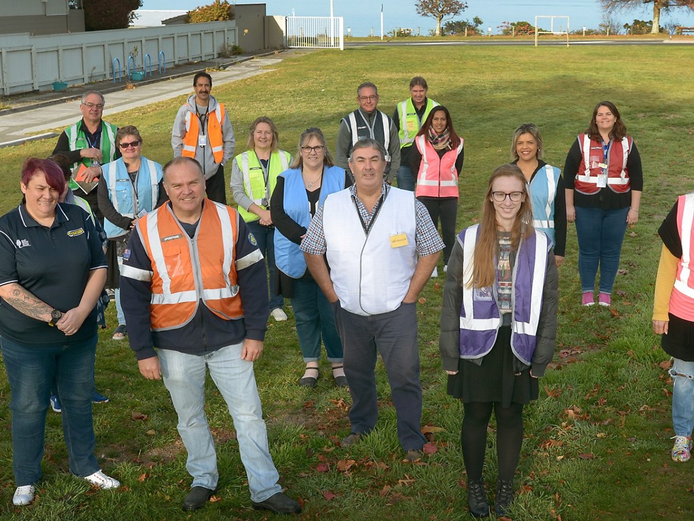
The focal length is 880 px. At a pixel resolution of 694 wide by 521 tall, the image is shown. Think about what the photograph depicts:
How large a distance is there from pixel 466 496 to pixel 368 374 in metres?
1.17

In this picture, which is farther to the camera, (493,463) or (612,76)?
(612,76)

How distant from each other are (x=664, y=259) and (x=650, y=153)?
46.1 feet

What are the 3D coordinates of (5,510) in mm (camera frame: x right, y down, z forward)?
(-2148, 1576, 5828)

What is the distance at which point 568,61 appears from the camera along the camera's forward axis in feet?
141

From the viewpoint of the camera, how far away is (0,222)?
17.9 ft

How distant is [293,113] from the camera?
1023 inches

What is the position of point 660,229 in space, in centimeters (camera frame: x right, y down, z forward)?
(207, -20, 567)

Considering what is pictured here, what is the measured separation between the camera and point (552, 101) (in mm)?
28553

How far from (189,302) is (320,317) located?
242cm

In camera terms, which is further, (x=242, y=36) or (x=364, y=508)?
(x=242, y=36)

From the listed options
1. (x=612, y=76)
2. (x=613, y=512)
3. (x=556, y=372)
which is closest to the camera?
(x=613, y=512)

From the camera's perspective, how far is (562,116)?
2509 centimetres

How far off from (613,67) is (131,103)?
22268mm

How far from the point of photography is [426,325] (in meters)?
9.17

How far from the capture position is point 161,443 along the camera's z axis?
22.3 feet

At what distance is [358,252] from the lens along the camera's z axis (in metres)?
5.83

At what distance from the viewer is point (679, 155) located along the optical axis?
18.5m

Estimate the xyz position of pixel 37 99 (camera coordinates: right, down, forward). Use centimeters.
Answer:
(-1016, -533, 2977)

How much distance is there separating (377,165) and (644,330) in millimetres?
4135

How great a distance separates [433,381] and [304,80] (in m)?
28.4

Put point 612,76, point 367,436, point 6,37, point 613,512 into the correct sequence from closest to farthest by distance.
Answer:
point 613,512 → point 367,436 → point 6,37 → point 612,76

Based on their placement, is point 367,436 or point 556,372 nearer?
point 367,436
